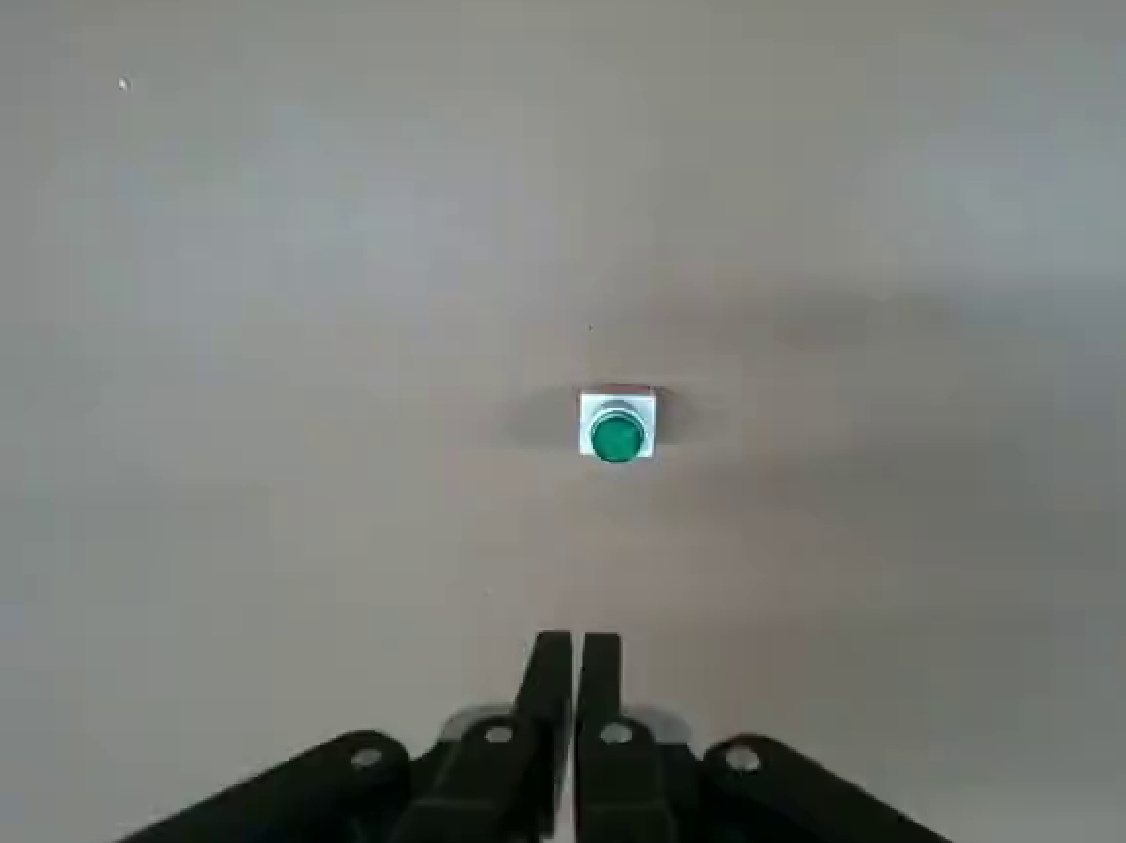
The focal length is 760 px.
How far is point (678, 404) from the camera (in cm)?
41.3
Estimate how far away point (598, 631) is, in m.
0.438
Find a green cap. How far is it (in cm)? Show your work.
Position in the image: (617, 430)
Opposite edges: (618, 410), (618, 463)
Apparent span = 463 - 410 = 53 px
Actual span ≈ 2.4 cm
Depth = focal length × actual span / apparent span = 760 × 2.4 / 53 = 34.4 cm
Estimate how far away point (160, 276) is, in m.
0.397
